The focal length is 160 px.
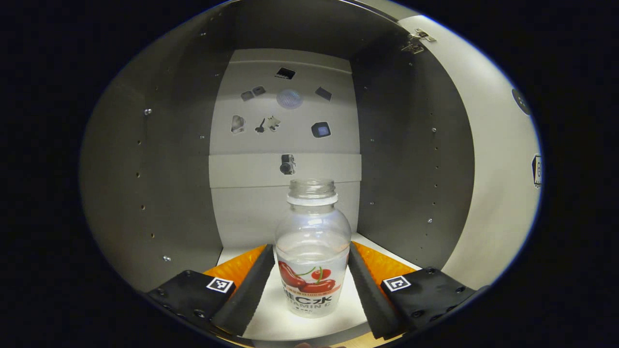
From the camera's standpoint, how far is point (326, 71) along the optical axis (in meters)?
0.333

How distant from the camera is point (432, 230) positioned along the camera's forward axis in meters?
0.167

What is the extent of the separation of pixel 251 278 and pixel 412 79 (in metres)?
0.371

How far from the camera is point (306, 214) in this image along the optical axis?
10.3 centimetres

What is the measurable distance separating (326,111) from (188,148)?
0.306m

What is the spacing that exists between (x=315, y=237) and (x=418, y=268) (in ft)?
0.818

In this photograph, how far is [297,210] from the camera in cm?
10.5

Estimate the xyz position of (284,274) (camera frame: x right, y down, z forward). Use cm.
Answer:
(-2.1, 9.5, 10.2)

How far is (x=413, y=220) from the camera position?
211 mm

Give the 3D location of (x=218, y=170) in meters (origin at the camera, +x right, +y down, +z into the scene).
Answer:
(-0.185, -0.012, 0.274)

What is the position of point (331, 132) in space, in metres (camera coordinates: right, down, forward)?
(0.051, -0.115, 0.343)

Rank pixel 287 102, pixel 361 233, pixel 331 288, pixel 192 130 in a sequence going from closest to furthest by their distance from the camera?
pixel 331 288, pixel 192 130, pixel 287 102, pixel 361 233

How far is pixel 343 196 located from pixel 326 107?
25.1cm

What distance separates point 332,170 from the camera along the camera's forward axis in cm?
34.3

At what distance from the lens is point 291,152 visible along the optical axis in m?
0.320

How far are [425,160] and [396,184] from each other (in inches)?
3.27

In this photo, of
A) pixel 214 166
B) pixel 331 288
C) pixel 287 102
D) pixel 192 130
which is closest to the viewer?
pixel 331 288

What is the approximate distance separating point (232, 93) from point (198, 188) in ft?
0.830

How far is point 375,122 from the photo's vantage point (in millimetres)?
303

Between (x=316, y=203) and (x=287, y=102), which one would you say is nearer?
(x=316, y=203)

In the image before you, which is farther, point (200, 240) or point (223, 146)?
point (223, 146)

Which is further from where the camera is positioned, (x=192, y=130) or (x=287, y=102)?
(x=287, y=102)

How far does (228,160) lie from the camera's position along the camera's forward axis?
28.1 centimetres
